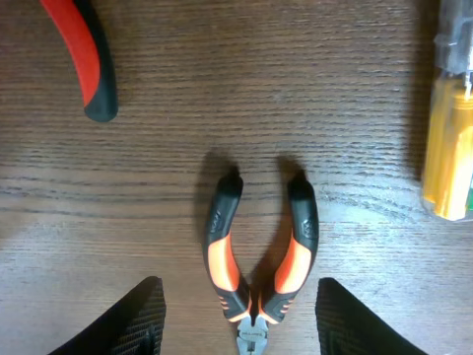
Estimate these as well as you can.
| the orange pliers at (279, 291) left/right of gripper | right |
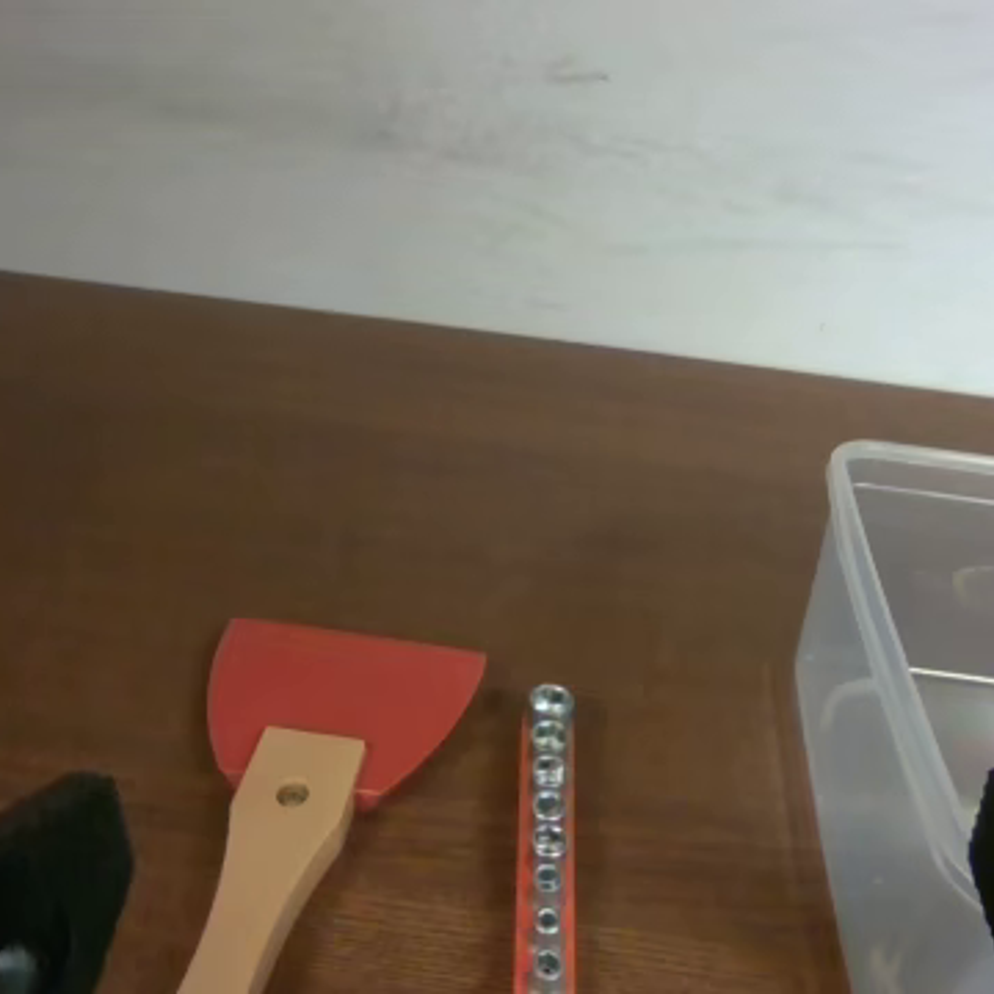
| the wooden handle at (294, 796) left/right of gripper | left |
